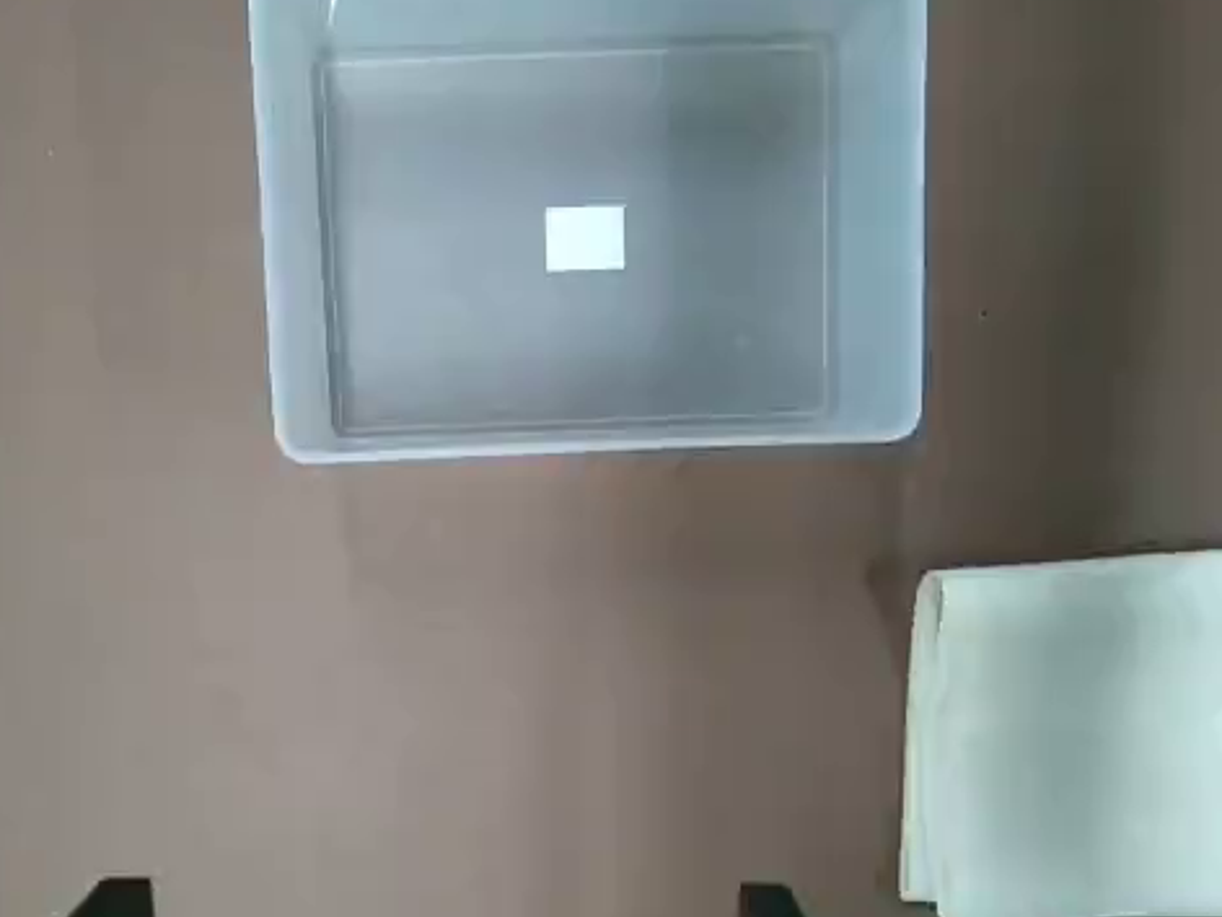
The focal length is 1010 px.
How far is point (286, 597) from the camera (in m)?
0.61
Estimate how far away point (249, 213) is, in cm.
58.2
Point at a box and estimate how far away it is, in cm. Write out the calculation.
Location: (299, 226)
Opposite edges: (261, 209), (923, 183)
Span in the image = √((923 - 261)² + (209 - 183)²) = 663 px
True span ≈ 32.5 cm
Distance from the camera = focal length × true span / span in the image = 1010 × 32.5 / 663 = 49.5 cm
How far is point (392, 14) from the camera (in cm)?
53.3
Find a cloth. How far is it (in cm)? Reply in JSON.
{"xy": [1124, 729], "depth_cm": 60.5}
